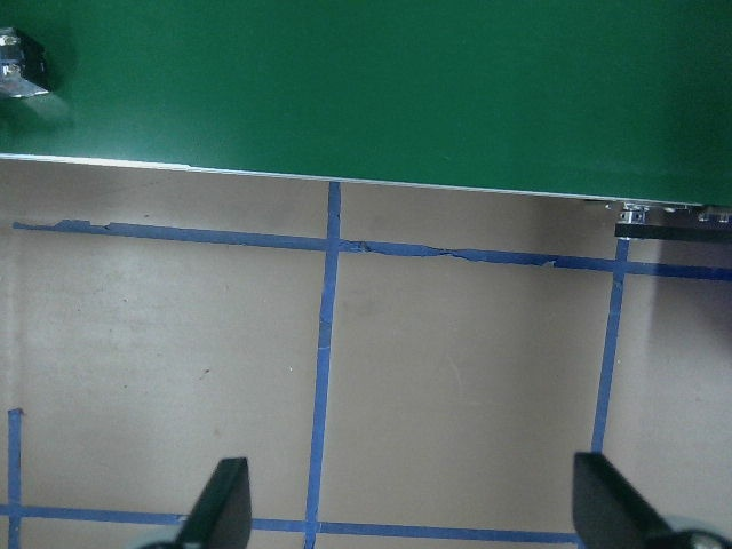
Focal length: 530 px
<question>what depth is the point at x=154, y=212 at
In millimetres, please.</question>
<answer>410 millimetres.</answer>
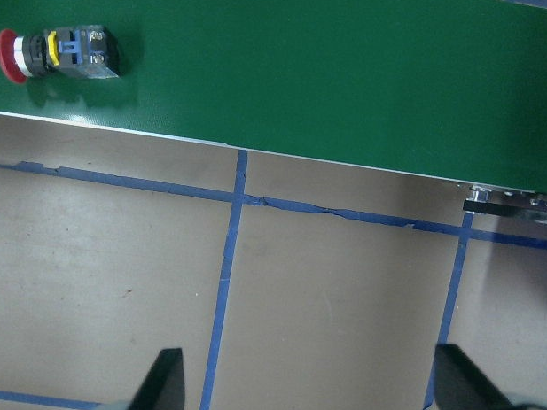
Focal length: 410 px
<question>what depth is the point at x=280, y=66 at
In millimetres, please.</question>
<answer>323 millimetres.</answer>
